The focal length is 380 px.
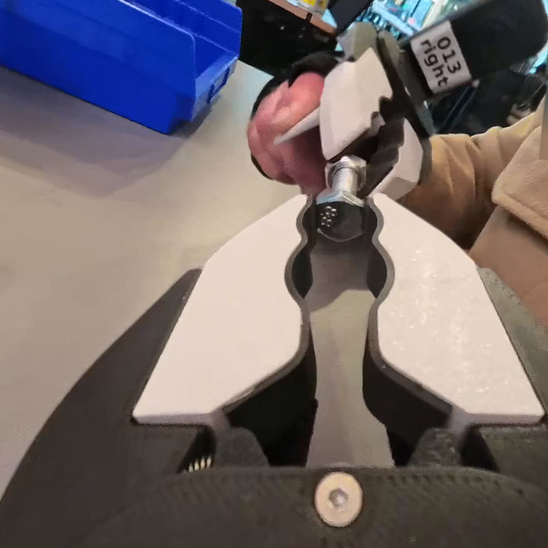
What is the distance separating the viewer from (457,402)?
0.205 ft

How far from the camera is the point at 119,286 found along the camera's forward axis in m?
0.249

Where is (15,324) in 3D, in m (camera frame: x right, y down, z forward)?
(-0.120, 0.021, 0.214)

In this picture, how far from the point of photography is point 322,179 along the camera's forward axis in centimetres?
23.4

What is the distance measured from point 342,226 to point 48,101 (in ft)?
1.114

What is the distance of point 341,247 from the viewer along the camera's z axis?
1.191ft

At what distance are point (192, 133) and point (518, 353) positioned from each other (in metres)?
0.402

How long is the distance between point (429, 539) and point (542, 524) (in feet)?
0.046

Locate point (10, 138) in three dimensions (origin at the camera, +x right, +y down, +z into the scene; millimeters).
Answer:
(-185, -101, 305)

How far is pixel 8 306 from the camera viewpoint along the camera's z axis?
220mm

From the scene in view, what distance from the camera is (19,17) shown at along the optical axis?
329 millimetres

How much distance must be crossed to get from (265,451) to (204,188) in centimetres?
22.6

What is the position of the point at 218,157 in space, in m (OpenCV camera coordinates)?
(-0.053, -0.122, 0.396)

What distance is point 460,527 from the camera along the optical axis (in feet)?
0.154

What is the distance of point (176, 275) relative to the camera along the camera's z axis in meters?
0.269

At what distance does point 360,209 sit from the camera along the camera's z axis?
0.407ft
